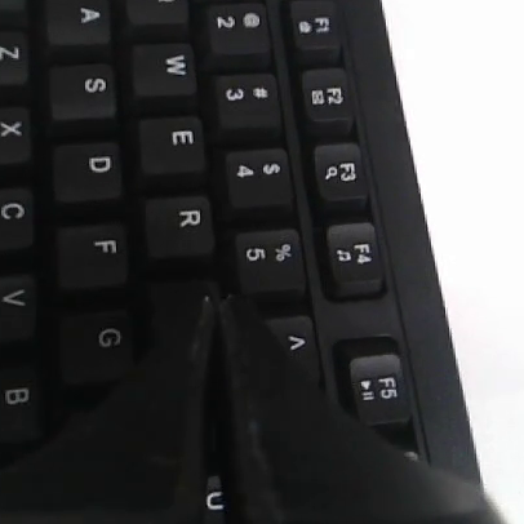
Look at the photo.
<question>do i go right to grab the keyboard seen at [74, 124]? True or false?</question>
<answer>False.</answer>
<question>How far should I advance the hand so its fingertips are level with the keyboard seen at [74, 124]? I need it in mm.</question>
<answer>39</answer>
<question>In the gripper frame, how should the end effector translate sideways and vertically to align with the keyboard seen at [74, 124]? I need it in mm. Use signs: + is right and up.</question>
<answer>[-31, 39]</answer>
